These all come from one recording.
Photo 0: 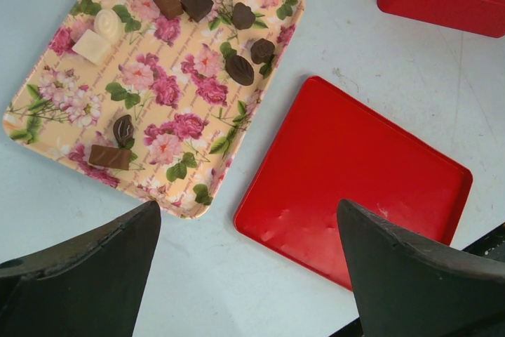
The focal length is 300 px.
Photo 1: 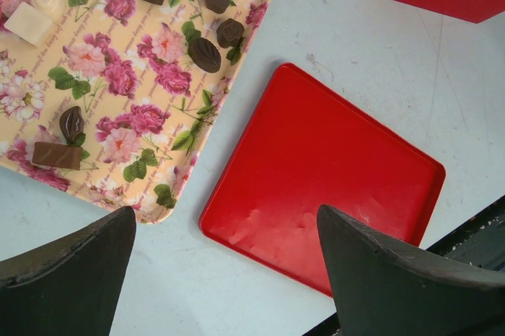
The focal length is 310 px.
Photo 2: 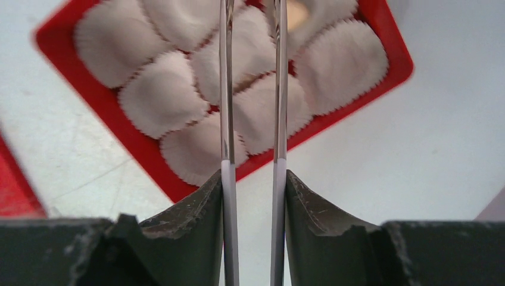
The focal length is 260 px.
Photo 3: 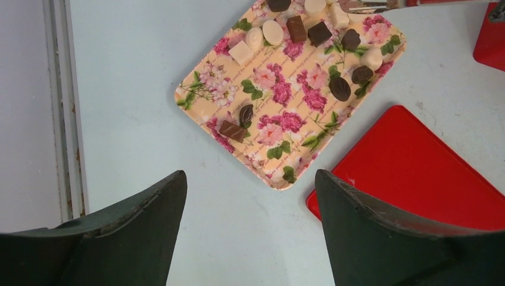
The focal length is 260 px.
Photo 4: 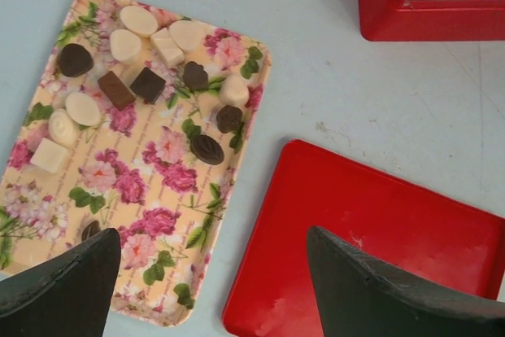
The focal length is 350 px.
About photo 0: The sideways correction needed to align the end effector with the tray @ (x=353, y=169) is 122 millimetres right.
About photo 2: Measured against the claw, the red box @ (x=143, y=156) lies left.
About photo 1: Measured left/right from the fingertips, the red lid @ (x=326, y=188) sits 109 millimetres right.
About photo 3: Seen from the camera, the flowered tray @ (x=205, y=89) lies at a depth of 376 millimetres.
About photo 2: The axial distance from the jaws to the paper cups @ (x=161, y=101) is 118 millimetres.
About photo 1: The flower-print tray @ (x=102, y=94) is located 200 millimetres from the end effector's fingertips.
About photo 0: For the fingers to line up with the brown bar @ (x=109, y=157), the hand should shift 138 millimetres left.
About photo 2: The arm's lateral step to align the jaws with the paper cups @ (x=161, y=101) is 95 millimetres left.
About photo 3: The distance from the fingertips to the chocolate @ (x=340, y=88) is 261 millimetres.
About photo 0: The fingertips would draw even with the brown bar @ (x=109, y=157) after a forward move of 117 millimetres.
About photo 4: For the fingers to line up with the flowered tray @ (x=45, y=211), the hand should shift 165 millimetres left.
